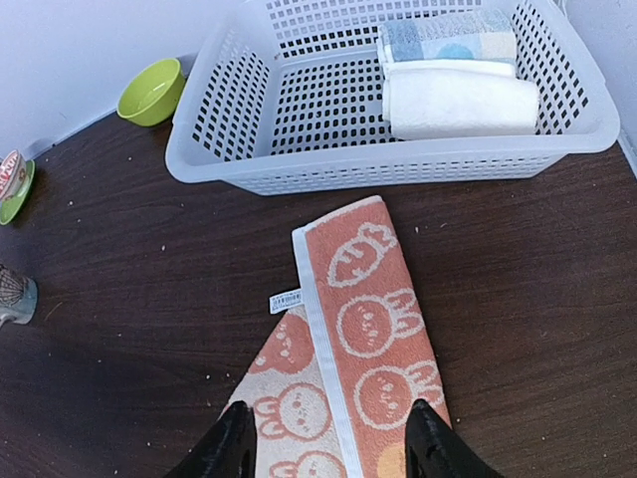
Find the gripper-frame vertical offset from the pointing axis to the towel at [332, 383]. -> Down: 0.115 m.
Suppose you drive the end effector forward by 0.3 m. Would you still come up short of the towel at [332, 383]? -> No.
